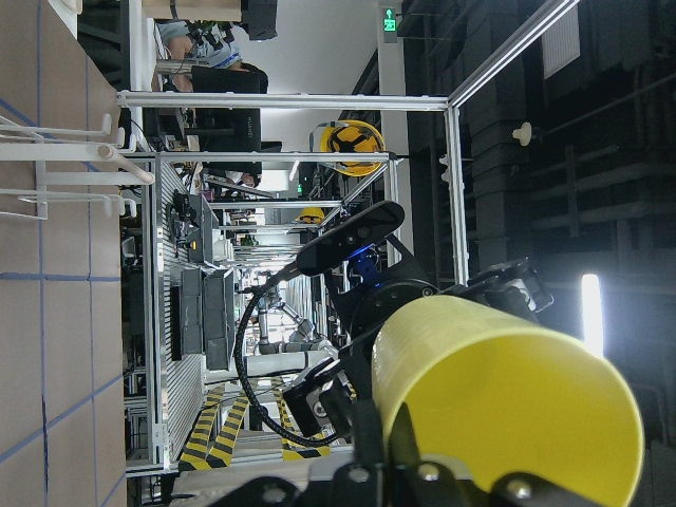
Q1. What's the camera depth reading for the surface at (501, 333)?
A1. Somewhere near 13.6 cm.

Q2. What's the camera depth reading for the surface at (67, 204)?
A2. Somewhere near 90.7 cm.

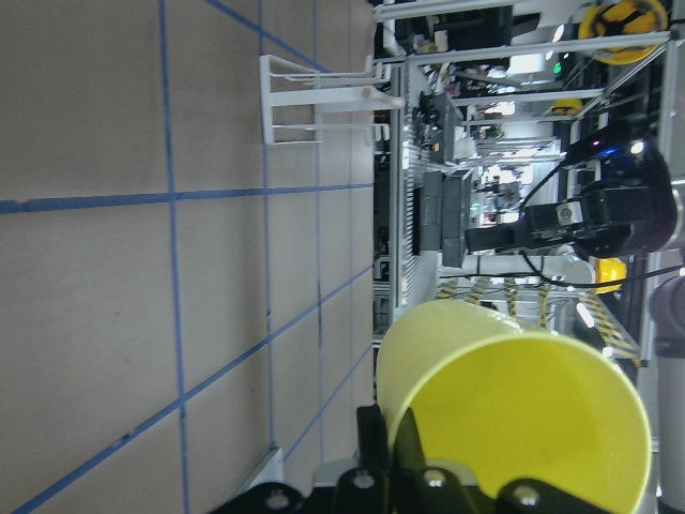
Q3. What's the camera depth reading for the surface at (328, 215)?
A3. Somewhere near 109.1 cm.

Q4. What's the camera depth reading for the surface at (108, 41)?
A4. Somewhere near 46.4 cm.

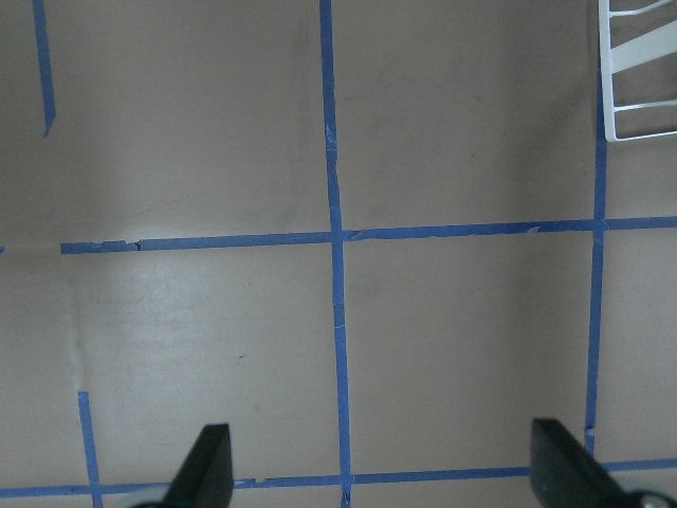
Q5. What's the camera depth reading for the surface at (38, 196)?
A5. Somewhere near 43.9 cm.

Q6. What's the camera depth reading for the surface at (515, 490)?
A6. Somewhere near 48.4 cm.

